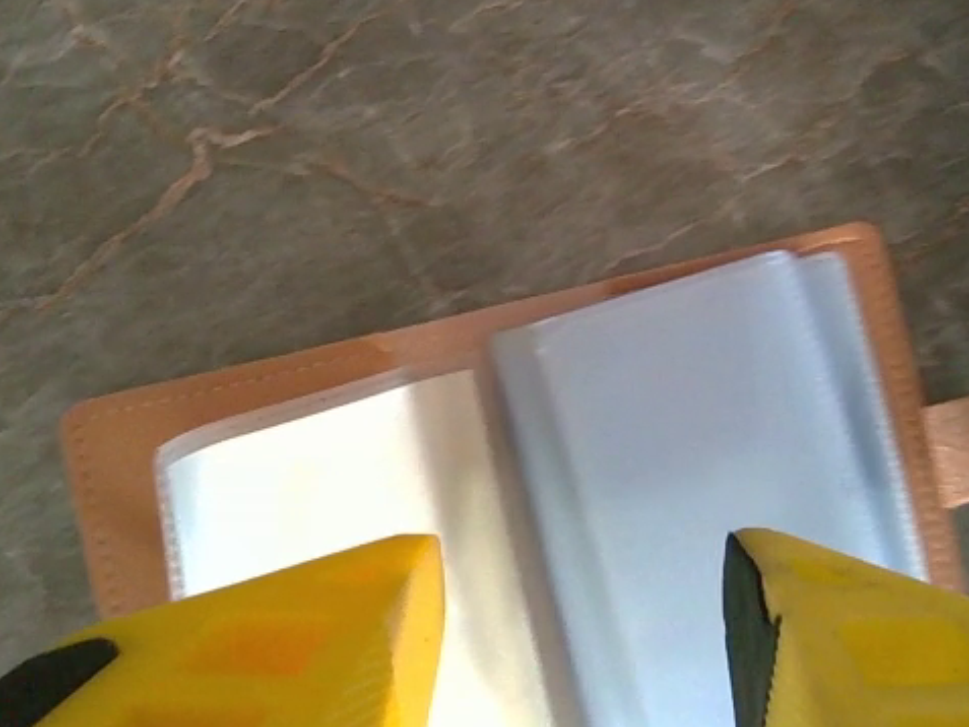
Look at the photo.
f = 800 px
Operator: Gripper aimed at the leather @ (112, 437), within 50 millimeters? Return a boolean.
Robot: false
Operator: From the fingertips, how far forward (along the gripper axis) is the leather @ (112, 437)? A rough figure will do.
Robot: About 0.05 meters along the axis.
